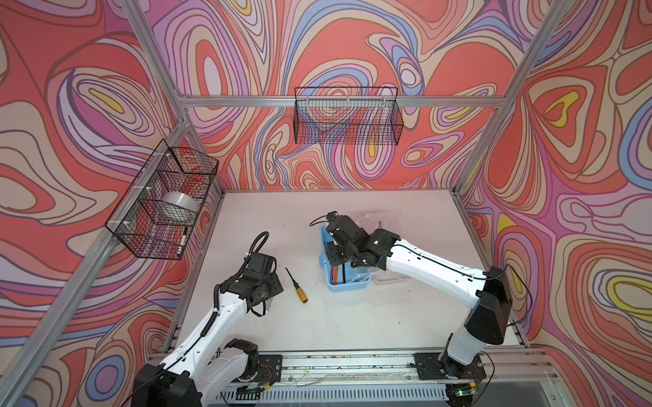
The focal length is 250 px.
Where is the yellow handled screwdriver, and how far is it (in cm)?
(302, 296), 88.1 cm
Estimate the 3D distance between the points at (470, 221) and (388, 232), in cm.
81.2
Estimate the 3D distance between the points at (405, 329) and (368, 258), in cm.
43.8
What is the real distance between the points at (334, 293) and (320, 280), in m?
0.069
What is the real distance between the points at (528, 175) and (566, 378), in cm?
61.2
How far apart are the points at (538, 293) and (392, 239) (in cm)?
62.0
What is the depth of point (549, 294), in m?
0.751
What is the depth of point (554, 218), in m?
0.727
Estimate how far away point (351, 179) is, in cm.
124.3
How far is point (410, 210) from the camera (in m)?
1.171
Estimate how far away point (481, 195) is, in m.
1.099
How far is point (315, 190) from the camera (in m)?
1.270
